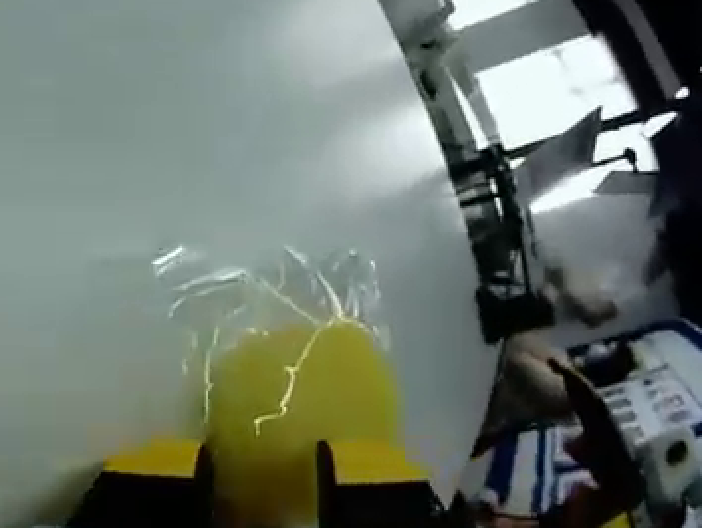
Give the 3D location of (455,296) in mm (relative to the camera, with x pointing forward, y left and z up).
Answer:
(498, -127, -40)

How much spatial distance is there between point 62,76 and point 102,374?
9.1cm

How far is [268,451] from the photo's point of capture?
0.122 meters

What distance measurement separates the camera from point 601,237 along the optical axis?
348.9 cm

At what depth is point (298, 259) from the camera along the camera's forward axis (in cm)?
19.4

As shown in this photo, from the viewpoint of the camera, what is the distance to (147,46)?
13.6cm

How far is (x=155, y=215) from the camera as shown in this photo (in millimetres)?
123

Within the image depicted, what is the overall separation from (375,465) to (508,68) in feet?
14.445

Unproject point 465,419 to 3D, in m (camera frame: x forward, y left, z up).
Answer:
(0.424, -0.129, -0.167)

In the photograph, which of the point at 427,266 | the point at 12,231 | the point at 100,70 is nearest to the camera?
the point at 12,231

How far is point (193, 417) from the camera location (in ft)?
0.383

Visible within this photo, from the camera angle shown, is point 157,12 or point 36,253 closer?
point 36,253

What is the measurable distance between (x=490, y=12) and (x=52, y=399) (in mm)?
4671

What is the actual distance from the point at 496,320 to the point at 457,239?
15.9cm

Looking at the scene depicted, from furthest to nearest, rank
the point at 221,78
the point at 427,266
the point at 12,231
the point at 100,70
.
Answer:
the point at 427,266 > the point at 221,78 > the point at 100,70 > the point at 12,231

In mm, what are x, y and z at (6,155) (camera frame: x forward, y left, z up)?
(77, 86, 27)

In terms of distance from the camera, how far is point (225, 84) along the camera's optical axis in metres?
0.179

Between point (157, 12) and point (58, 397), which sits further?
point (157, 12)

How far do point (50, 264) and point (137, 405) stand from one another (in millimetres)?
45

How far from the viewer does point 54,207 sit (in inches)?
3.52

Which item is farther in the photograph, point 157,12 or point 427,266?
point 427,266

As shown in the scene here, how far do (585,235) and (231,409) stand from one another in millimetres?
4134

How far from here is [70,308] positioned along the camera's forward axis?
8.8 centimetres
